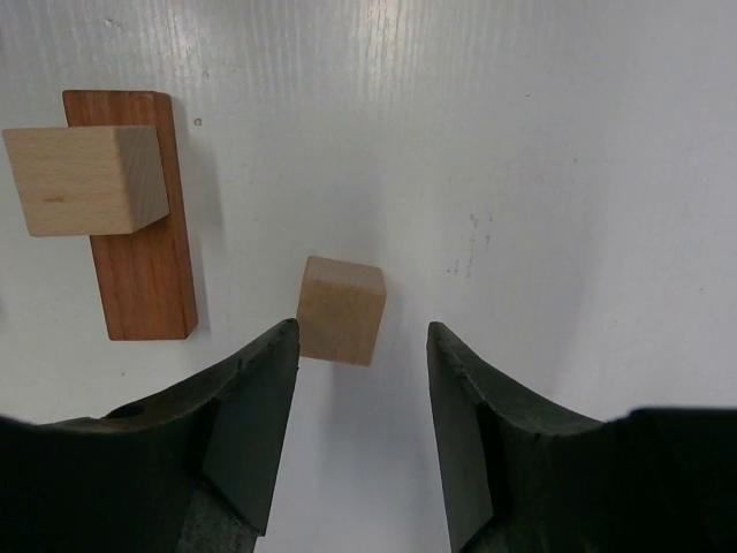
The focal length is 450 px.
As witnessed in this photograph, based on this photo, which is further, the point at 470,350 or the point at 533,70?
the point at 533,70

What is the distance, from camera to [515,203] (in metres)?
0.180

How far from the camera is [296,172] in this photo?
0.559 feet

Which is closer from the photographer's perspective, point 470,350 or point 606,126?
point 470,350

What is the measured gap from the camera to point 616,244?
0.189 metres

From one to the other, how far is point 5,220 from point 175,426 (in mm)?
159

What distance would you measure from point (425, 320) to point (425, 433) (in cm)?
5.8

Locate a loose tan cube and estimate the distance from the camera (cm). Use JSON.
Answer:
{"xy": [341, 311], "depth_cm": 15.7}

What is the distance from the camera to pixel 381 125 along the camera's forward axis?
167mm

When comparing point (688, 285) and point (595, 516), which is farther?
point (688, 285)

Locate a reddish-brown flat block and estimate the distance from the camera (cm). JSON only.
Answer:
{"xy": [138, 249], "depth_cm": 16.1}

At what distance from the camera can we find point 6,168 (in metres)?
0.163

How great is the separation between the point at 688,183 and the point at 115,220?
210 millimetres

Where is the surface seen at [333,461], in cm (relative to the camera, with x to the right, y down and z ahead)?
(-2.1, 8.8, 21.2)

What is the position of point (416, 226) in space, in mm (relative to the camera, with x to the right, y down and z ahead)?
(15, -19, 180)

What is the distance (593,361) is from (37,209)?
0.218m

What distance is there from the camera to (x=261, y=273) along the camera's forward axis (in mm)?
182

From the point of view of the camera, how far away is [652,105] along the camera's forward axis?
172 mm

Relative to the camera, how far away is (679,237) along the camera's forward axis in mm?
190
